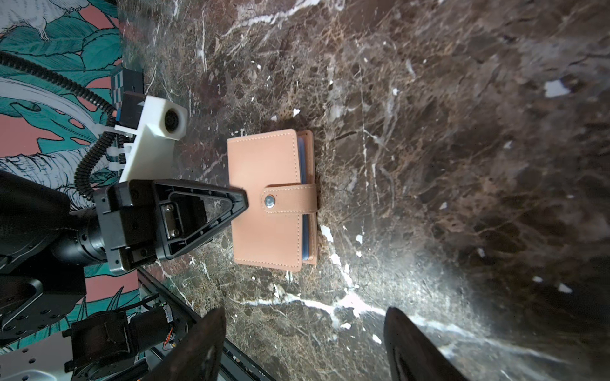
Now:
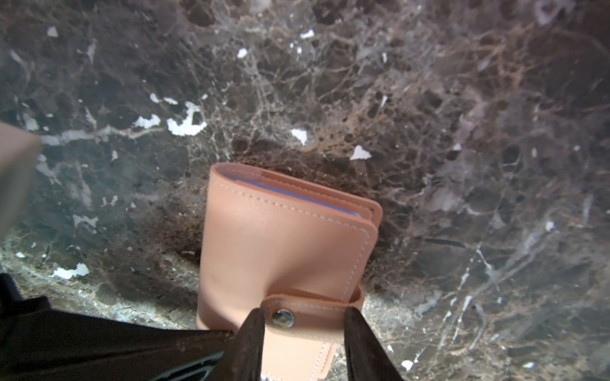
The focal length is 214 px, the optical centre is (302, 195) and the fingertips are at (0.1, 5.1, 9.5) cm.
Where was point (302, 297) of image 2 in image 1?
[277, 186]
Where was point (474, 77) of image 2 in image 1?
[325, 49]
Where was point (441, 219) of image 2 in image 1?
[338, 122]
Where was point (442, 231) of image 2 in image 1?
[342, 129]
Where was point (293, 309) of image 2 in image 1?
[273, 194]
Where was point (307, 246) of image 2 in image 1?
[269, 157]
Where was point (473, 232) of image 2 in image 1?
[357, 120]
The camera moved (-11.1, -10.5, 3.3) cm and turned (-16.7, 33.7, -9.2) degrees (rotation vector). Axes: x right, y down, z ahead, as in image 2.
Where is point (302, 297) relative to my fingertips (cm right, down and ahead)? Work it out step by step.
Match in image 1: (277, 186)
Lens distortion: small
Without the rotation = (277, 186) rotated by (16.7, -33.7, 9.2) degrees = (120, 87)
Disparity in y = 87 − 297 = -210 px
Pixels from centre = 87 − 195 = -108 px
Depth = (focal length × move down − pixels from centre × move ahead) ÷ disparity = (214 × (-10.5) − (-108) × 3.3) ÷ (-210) = (-2247 − (-356.4)) ÷ (-210) = -1890.6 ÷ (-210) = 9.0 cm
Right of the camera ≈ 0.0 cm
Down from the camera ≈ 4.0 cm
Offset = (right, down, depth) − fingertips = (0.0, 4.0, 9.0) − (0.1, 5.1, 9.5) = (-0.1, -1.1, -0.5) cm
Between the fingers? maybe
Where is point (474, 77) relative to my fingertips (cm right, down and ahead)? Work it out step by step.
Match in image 1: (325, 49)
Lens distortion: small
Without the rotation = (325, 49) rotated by (16.7, -33.7, 9.2) degrees = (218, -96)
Disparity in x = 218 − 474 = -256 px
Pixels from centre = 218 − 302 = -84 px
Depth = (focal length × move right − pixels from centre × move ahead) ÷ disparity = (214 × (-11.1) − (-84) × 3.3) ÷ (-256) = (-2375.4 − (-277.2)) ÷ (-256) = -2098.2 ÷ (-256) = 8.2 cm
Right of the camera ≈ 6.6 cm
Down from the camera ≈ -4.2 cm
Offset = (right, down, depth) − fingertips = (6.6, -4.2, 8.2) − (0.1, 5.1, 9.5) = (6.5, -9.3, -1.3) cm
Between the fingers? no
